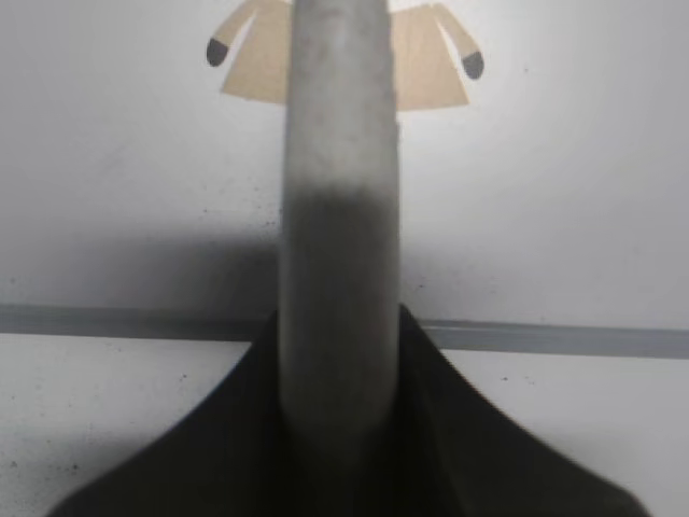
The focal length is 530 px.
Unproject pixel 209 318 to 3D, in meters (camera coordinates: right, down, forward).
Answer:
(-0.037, 0.021, 0.142)

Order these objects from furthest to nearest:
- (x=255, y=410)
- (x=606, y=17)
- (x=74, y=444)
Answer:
(x=74, y=444) > (x=606, y=17) > (x=255, y=410)

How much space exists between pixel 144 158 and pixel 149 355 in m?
0.055

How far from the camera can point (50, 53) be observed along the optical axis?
0.439ft

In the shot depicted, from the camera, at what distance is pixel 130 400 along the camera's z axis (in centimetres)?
15.1

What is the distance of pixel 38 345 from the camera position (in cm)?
15.0

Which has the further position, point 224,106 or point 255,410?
point 224,106

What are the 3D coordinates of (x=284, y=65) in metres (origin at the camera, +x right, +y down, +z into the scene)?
(-0.015, -0.043, 0.131)

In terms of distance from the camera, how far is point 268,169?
0.443 feet

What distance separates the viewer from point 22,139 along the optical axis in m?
0.137

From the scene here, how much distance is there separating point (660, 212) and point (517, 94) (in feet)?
0.152

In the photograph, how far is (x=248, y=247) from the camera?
13.8cm

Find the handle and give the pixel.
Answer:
[340, 194]

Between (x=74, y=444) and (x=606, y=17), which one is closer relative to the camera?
(x=606, y=17)

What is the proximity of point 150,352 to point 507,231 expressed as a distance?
0.338 feet

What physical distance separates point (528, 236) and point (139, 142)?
10.2cm

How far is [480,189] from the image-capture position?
133mm

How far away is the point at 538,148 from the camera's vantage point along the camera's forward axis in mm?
131
